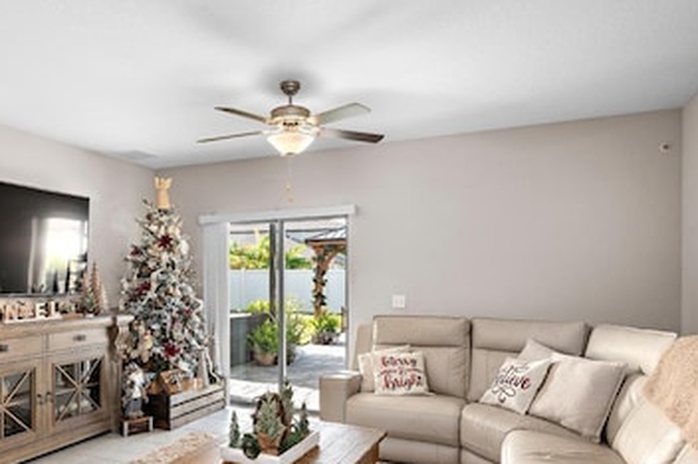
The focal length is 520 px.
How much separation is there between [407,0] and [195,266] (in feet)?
12.7

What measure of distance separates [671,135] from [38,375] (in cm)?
500

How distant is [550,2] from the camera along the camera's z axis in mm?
2531

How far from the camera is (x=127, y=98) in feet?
11.2

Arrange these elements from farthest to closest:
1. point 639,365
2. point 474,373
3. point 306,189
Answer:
point 306,189, point 474,373, point 639,365

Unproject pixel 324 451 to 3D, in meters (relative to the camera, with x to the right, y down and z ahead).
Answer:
(-0.14, 1.14, 2.60)

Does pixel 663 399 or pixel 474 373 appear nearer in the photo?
pixel 663 399

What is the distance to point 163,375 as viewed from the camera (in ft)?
14.3

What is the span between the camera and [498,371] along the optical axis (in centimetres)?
381

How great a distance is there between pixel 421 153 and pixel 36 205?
3337 mm

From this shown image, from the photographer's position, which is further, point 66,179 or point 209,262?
point 209,262

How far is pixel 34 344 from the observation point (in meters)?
3.48

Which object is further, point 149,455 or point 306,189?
point 306,189

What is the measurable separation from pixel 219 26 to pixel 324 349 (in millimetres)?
3672

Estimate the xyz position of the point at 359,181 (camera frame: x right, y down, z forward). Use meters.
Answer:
(0.06, -0.46, 4.98)

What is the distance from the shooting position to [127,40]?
2604 millimetres

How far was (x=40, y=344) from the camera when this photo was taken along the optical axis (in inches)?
139

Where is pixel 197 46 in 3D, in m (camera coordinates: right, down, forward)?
(-0.81, -0.96, 2.71)

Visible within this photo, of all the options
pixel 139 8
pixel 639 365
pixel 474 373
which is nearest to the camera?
pixel 139 8

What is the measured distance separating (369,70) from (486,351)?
7.35 feet

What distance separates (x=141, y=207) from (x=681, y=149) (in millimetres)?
4769

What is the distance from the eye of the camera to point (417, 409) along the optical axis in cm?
351

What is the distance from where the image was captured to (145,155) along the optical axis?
16.4 feet
